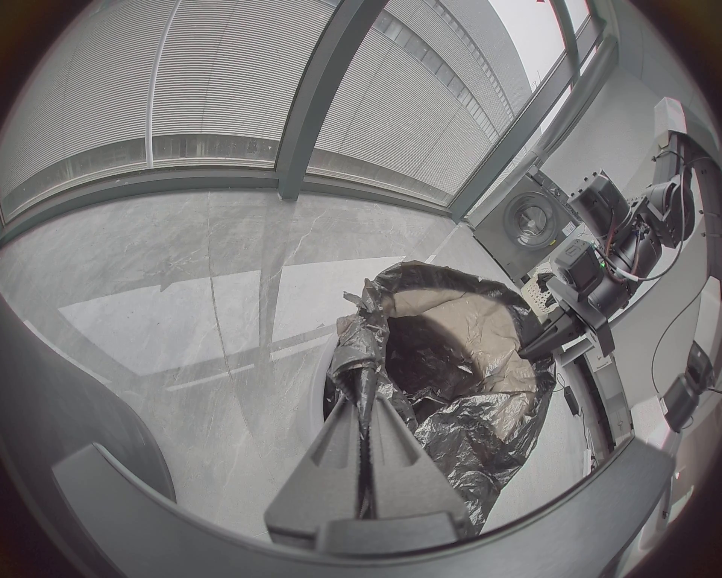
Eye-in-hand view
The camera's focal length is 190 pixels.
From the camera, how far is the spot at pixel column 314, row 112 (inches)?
18 inches.

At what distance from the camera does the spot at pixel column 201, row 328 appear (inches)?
12 inches.

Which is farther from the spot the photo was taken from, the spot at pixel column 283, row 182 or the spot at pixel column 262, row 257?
The spot at pixel column 283, row 182.

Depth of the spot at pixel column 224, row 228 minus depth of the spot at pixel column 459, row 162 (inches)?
-27 inches.

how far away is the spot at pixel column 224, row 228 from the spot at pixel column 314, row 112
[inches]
18 inches.

